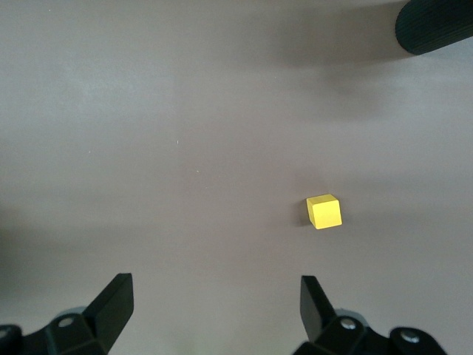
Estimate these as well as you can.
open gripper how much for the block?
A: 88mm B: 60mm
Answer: B
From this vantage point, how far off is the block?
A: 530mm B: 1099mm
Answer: A
